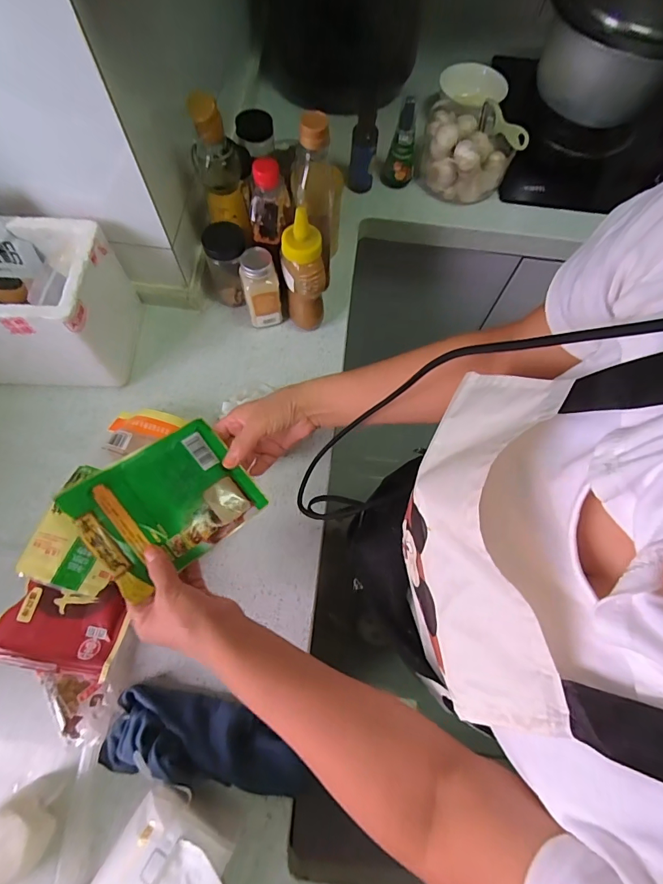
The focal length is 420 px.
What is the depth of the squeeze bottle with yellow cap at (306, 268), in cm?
58.9
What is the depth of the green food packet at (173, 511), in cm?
41.7
